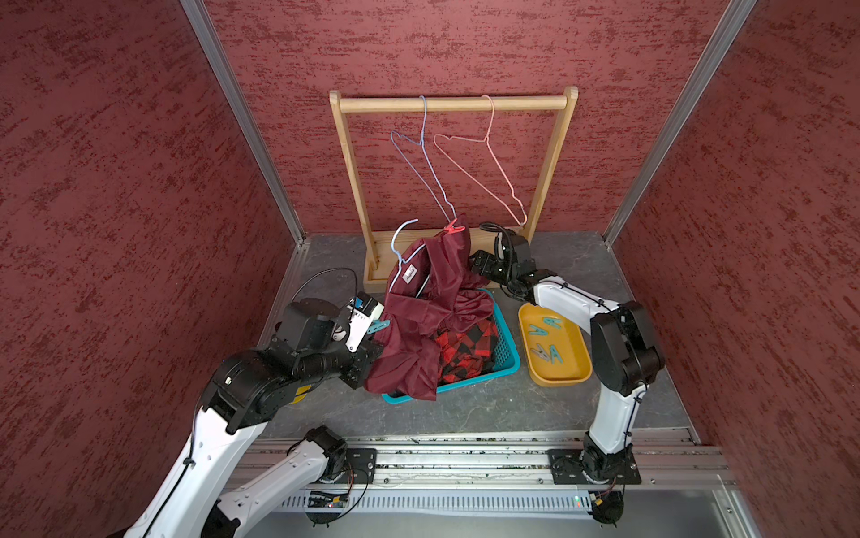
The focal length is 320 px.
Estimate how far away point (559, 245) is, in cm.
121.5
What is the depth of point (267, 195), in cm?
105.8
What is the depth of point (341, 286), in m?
1.100
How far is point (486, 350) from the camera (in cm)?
82.4
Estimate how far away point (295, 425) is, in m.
0.814
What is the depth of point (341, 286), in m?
1.101
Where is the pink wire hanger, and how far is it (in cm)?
(522, 206), 77.7 cm
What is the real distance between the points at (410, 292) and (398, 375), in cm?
17.9
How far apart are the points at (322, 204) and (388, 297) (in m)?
0.734
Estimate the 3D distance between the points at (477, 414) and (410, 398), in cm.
20.0
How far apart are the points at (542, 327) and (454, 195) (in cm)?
51.9
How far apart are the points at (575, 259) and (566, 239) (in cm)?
10.0
